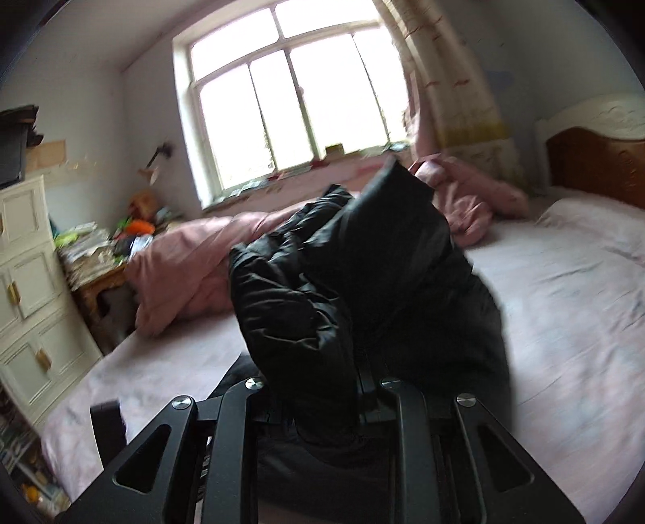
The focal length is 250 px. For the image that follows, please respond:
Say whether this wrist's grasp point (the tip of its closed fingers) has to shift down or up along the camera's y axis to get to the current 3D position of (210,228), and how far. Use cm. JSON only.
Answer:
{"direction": "up", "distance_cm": 16.4}

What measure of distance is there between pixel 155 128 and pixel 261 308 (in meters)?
2.021

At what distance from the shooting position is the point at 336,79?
3.957 ft

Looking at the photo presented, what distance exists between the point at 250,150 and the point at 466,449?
5.723 ft

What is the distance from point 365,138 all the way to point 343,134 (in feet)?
0.450

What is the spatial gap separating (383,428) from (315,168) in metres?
1.378

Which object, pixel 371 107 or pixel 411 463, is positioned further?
pixel 371 107

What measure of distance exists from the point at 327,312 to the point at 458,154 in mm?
1301

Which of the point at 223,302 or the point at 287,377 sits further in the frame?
the point at 223,302

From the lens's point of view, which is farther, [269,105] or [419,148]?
[269,105]

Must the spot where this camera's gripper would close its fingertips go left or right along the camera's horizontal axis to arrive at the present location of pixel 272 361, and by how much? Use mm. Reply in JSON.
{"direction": "left", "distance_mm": 19}

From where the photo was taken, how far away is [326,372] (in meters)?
0.080

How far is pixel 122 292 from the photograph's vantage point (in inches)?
51.19

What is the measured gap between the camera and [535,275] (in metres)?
0.407

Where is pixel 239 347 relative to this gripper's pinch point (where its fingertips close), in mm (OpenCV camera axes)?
(-176, 123, 354)

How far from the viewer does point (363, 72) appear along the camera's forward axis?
1151 millimetres

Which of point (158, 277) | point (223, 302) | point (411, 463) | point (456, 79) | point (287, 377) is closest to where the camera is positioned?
point (411, 463)

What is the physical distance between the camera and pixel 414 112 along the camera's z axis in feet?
3.244

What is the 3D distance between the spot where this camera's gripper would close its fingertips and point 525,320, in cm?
39.0

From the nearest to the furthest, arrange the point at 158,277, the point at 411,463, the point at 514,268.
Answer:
the point at 411,463 < the point at 514,268 < the point at 158,277

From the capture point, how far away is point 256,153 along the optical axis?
1.473 m

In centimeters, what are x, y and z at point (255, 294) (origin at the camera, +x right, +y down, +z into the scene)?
(-2.6, 0.9, 9.2)

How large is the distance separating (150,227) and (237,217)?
3.398 feet

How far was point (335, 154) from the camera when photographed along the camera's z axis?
1.264m

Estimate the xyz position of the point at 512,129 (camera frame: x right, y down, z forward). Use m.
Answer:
(0.933, -0.697, 0.789)

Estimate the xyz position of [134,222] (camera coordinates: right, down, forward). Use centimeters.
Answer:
(-123.3, -32.1, 125.4)

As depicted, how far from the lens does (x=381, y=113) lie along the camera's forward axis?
1.233 metres
